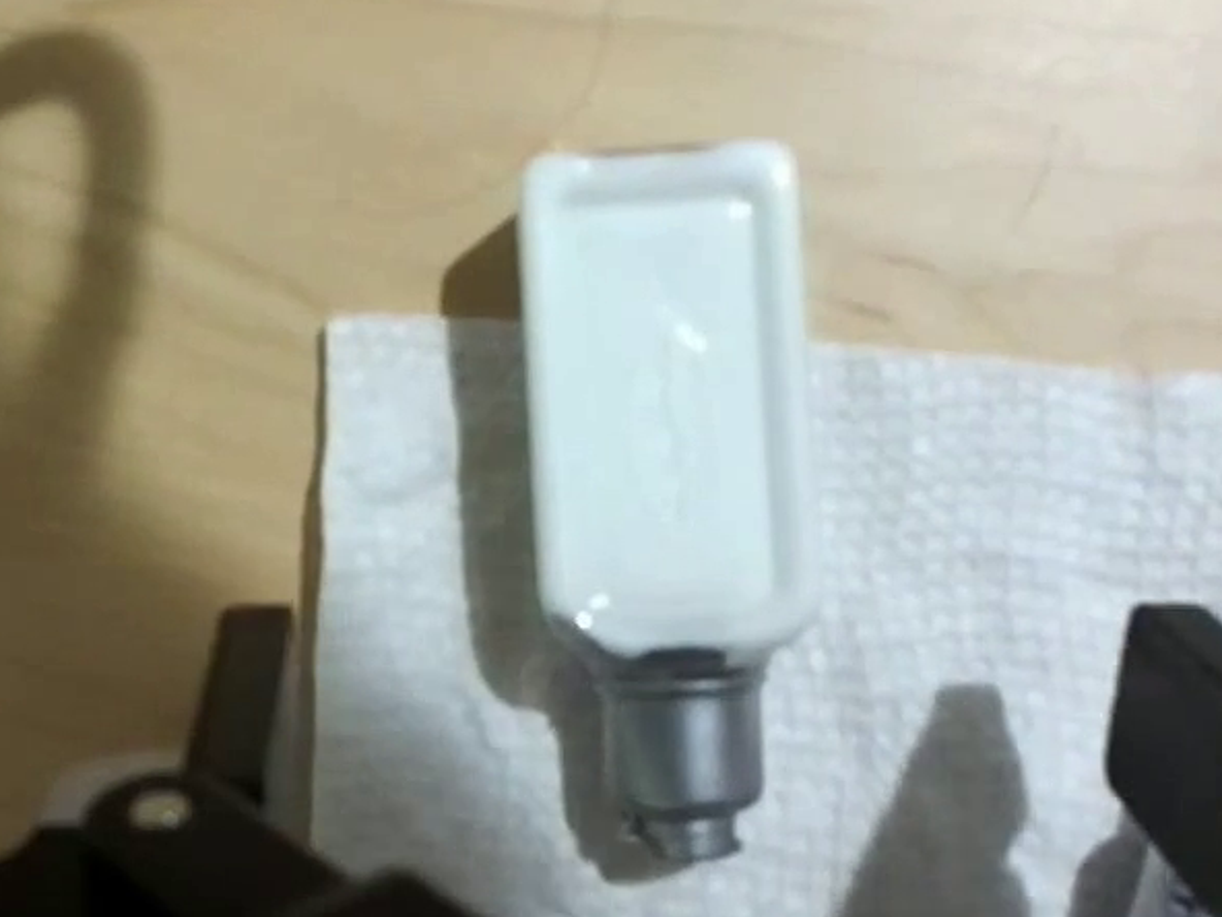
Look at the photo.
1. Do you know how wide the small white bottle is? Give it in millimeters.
30 mm.
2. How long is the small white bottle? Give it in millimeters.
80 mm.
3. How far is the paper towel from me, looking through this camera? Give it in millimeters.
185 mm.
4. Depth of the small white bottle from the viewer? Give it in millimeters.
167 mm.
